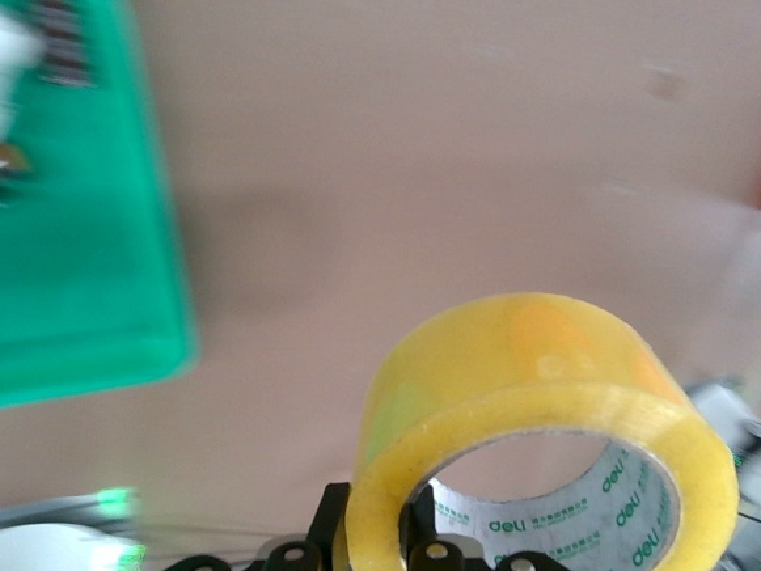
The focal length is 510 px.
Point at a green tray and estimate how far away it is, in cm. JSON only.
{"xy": [91, 313], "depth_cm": 44.4}
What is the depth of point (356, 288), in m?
0.538
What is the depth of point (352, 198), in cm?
48.1
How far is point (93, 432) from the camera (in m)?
0.514
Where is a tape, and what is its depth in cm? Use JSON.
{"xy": [507, 366], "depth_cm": 12.0}
